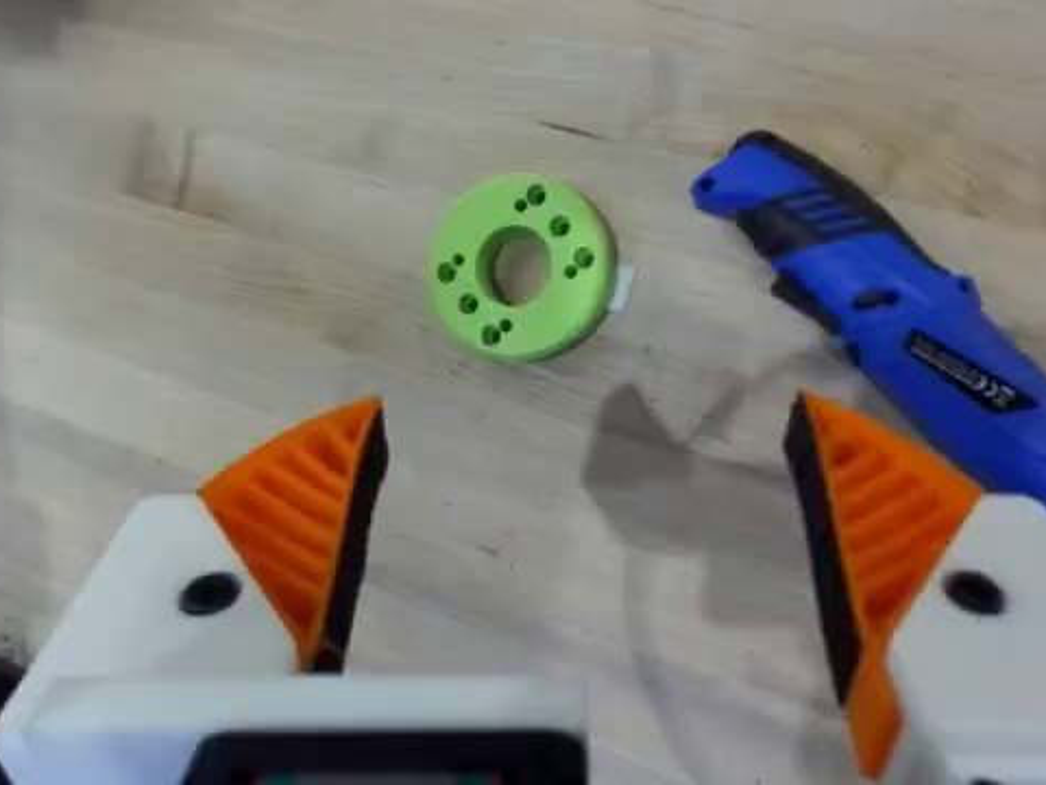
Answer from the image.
Euclidean the green disc at (515, 203)–the blue screwdriver at (1001, 417) (mm): 225
depth to the blue screwdriver (mm): 298
required jaw opening for the green disc (mm): 91
the green disc depth (mm): 377
